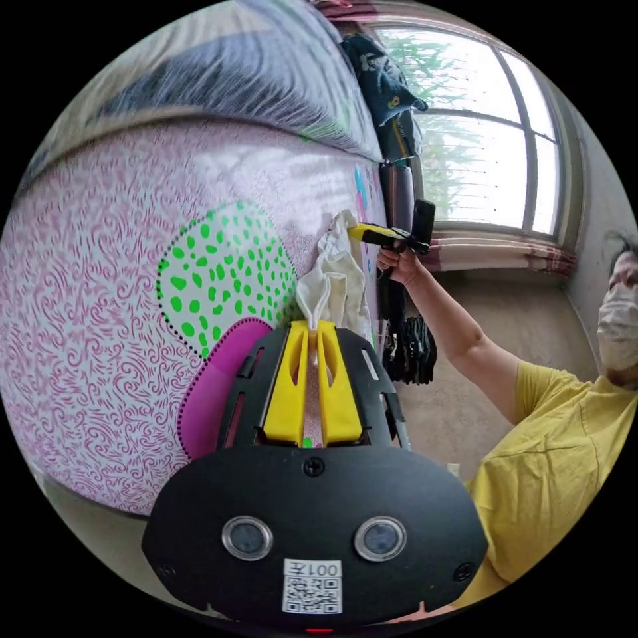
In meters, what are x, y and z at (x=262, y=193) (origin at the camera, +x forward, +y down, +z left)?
(0.119, -0.102, 0.047)

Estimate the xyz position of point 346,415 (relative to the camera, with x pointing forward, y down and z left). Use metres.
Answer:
(0.069, 0.035, -0.009)

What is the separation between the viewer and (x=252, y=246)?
0.121 metres

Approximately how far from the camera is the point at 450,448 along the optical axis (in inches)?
31.91

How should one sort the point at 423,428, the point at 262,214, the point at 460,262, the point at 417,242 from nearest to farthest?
the point at 262,214, the point at 417,242, the point at 423,428, the point at 460,262

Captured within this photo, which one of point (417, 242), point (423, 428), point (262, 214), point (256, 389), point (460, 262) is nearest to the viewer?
point (256, 389)

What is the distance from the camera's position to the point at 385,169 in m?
0.945

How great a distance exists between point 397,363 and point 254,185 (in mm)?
1056

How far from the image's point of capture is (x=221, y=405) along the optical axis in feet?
0.332

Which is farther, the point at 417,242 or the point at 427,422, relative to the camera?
the point at 427,422

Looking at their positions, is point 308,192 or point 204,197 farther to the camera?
point 308,192

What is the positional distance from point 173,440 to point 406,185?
1.521 m

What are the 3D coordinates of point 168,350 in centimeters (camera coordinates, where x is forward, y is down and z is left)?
(7.2, 1.2, 7.5)

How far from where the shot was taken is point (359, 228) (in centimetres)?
28.3

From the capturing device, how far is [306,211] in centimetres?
18.5

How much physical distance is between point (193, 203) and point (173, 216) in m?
0.015

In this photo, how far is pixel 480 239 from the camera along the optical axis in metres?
1.215

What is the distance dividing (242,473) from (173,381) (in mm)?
62

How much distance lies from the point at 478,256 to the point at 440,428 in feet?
4.705

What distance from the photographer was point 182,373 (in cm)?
7.9

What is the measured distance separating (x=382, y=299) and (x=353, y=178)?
21.72 inches

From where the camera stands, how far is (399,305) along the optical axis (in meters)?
0.822

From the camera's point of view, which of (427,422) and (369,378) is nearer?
(369,378)
